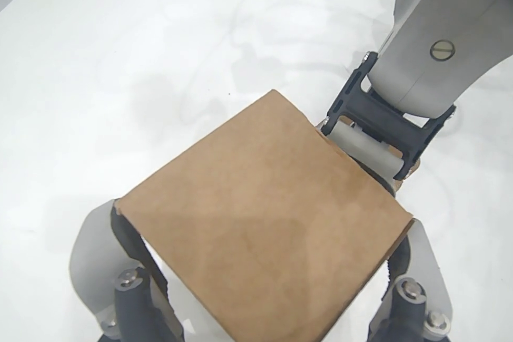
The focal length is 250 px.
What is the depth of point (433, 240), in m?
0.196
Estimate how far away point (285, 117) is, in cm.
10.9
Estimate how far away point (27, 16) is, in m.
0.186
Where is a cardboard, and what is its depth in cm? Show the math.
Position in the image: (274, 228)
Edges: (195, 295), (346, 155)
Size in the image = sqrt((346 - 195)^2 + (295 - 155)^2) = 206 px
Actual size: about 8.2 cm
Depth = focal length * actual size / size in the image = 250 * 8.2 / 206 = 10.0 cm
